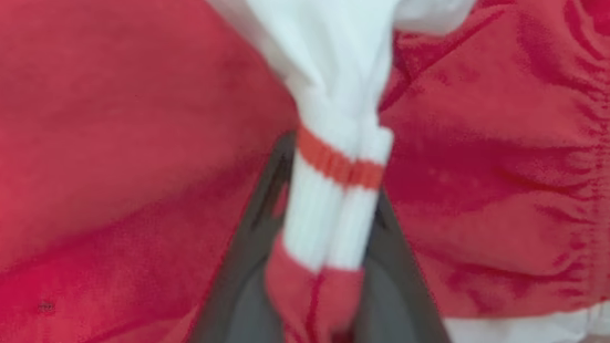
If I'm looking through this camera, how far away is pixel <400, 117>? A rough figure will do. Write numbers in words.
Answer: Twelve centimetres
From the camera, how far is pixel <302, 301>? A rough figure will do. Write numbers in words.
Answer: Seven centimetres
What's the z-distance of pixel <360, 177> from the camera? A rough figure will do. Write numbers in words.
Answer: Eight centimetres
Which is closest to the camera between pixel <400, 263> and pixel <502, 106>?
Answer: Pixel <400, 263>
